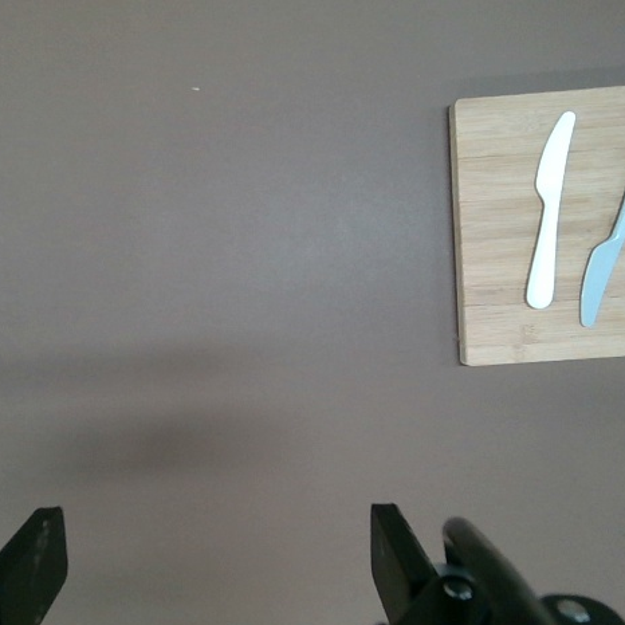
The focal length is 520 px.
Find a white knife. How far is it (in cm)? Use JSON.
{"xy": [553, 161], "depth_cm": 45.3}
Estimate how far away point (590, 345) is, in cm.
46.5
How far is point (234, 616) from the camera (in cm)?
50.5
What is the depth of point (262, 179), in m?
0.473
